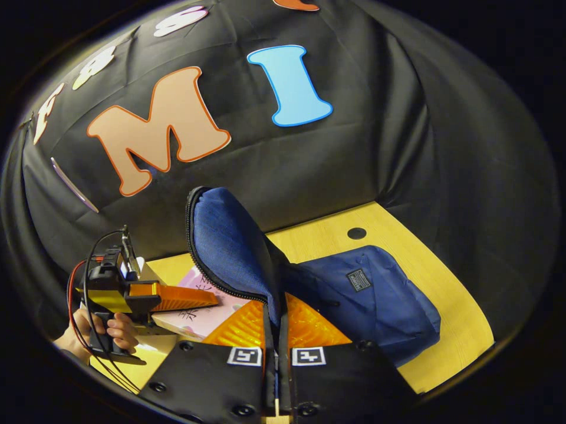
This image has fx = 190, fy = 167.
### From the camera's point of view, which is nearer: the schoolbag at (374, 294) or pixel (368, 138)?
The schoolbag at (374, 294), it seems.

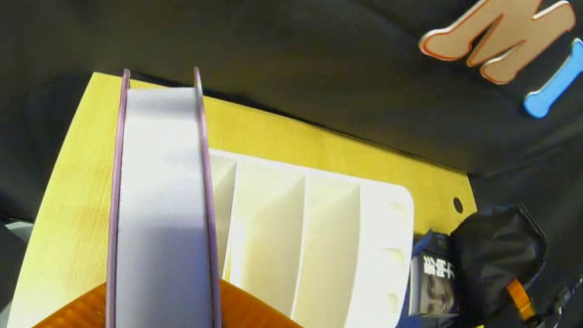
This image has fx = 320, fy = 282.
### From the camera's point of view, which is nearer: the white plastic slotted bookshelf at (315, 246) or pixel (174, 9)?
Pixel (174, 9), it seems.

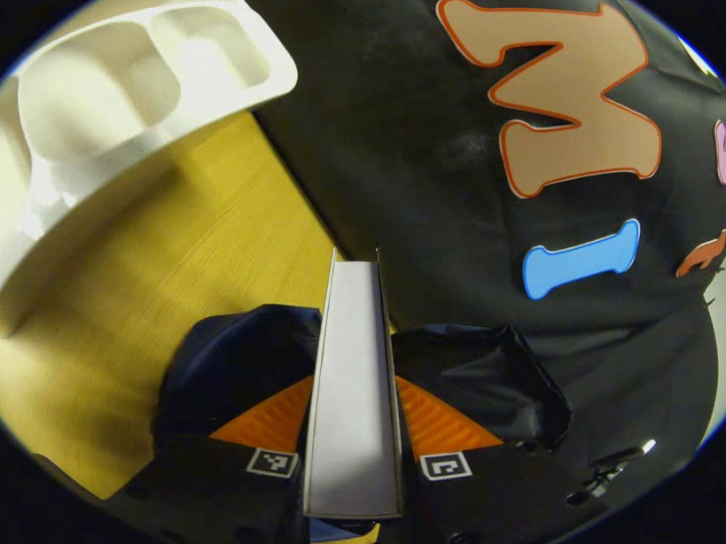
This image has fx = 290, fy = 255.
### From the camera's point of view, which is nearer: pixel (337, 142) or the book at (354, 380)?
The book at (354, 380), it seems.

